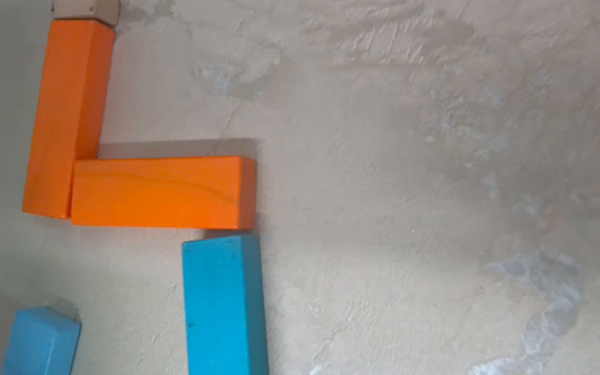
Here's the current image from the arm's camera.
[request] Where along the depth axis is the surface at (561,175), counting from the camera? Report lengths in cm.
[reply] The depth is 17.0 centimeters.
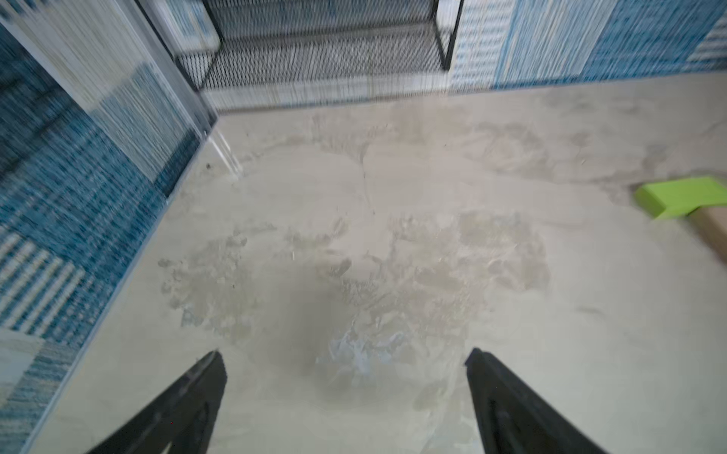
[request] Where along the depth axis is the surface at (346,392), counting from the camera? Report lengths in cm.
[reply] The depth is 19.2 centimeters.
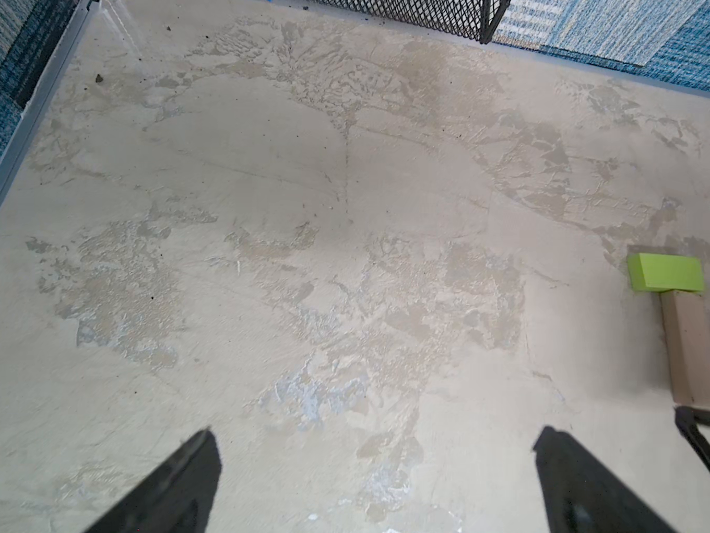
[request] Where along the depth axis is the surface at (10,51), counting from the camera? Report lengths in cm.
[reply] The depth is 32.3 centimeters.
